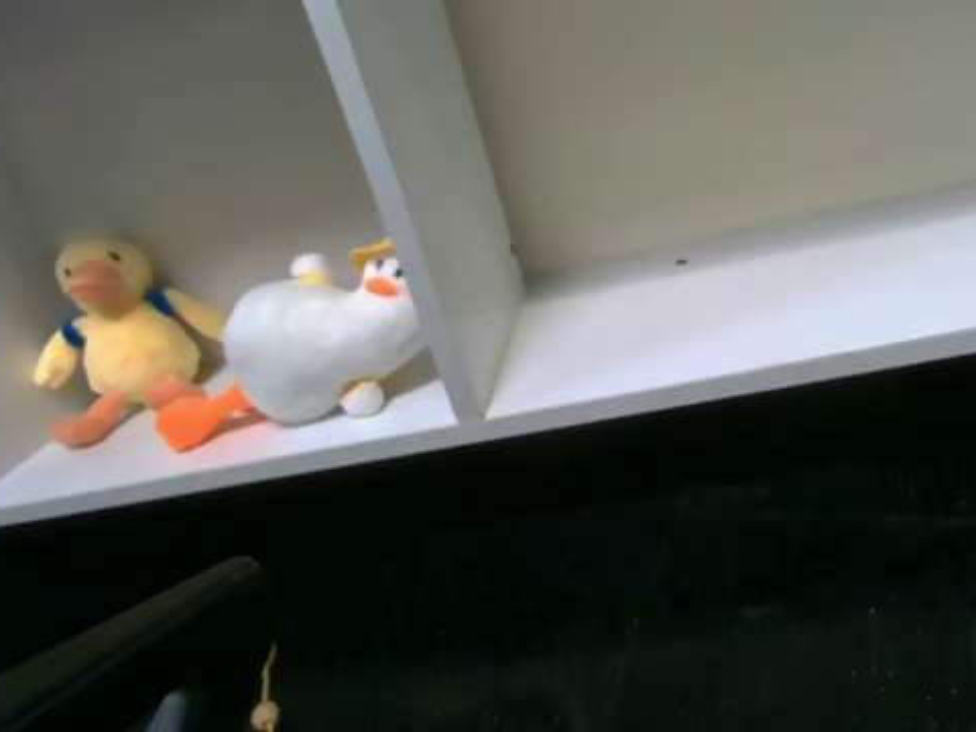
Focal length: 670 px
What's the camera's distance to the white divider at (385,37)?
Answer:
28.0 cm
How much up or down, in gripper terms, separates the jaws' aim from the white divider at (385,37)?
Answer:
up by 6.6 cm
How far is the white goose plush at (318,338) in front of your fingers, counting only the direction they point?
Answer:
22.6 cm
Exercise: find the lateral displacement from the fingertips to the white goose plush at (318,338).
Answer:
left by 14.0 cm
